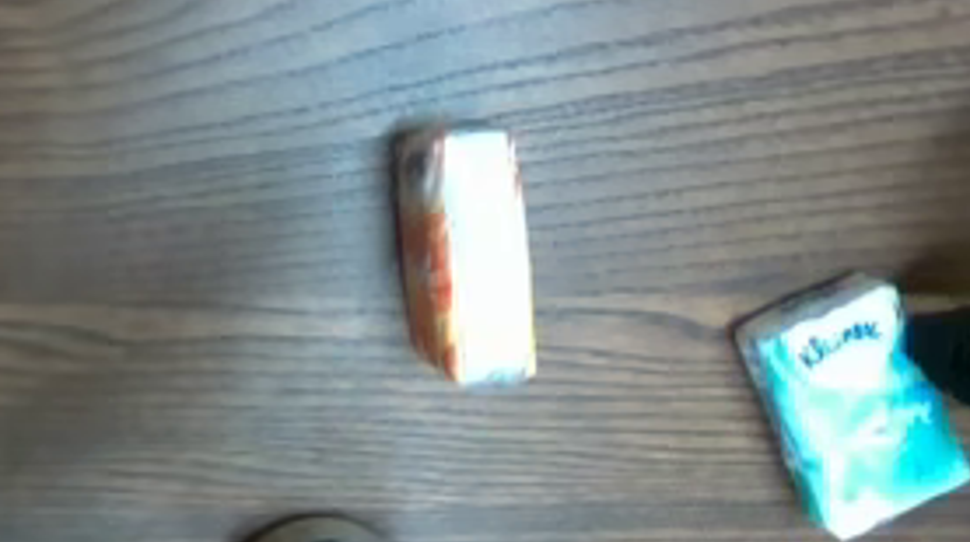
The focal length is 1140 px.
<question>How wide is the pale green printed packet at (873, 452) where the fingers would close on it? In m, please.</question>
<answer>Maybe 0.051 meters.</answer>
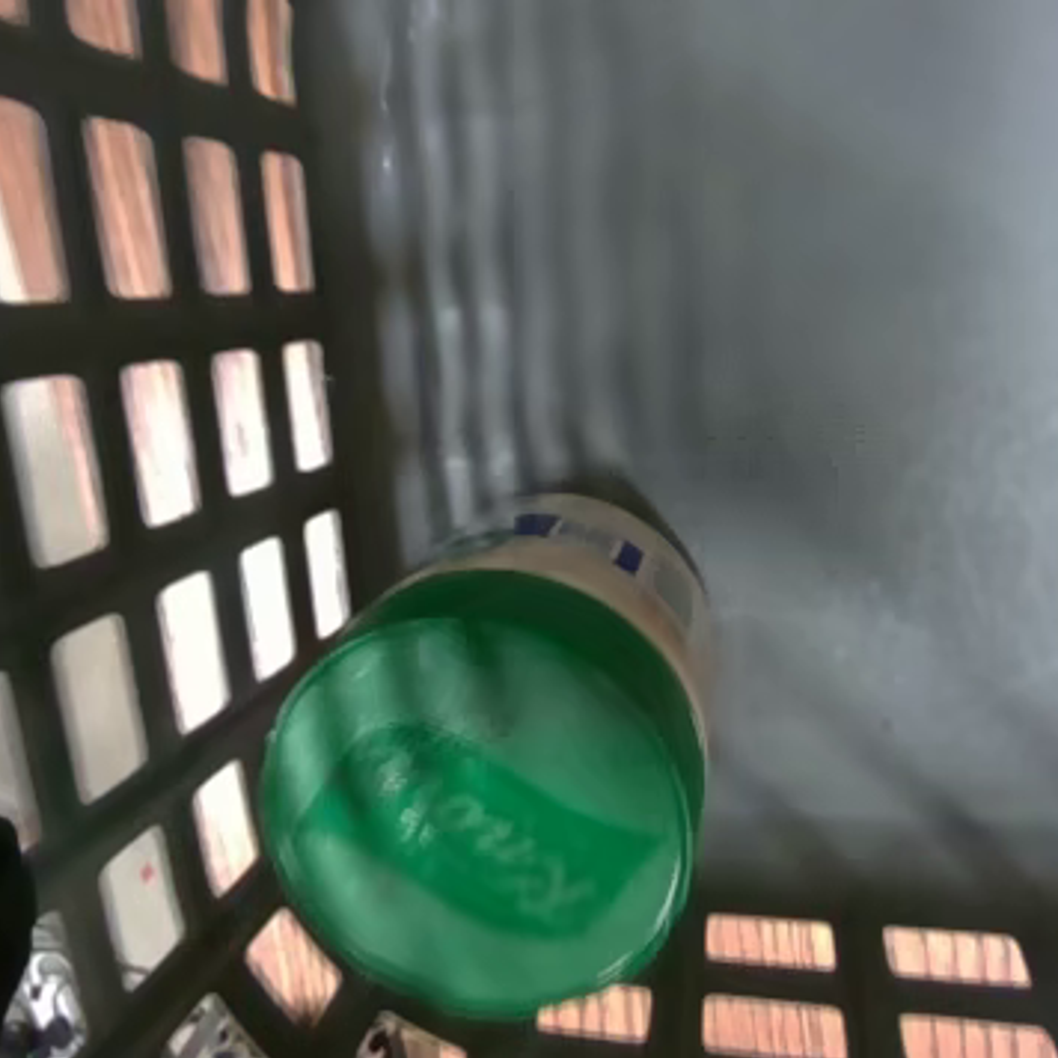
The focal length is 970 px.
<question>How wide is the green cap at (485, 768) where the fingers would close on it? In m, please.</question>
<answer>Maybe 0.063 meters.</answer>
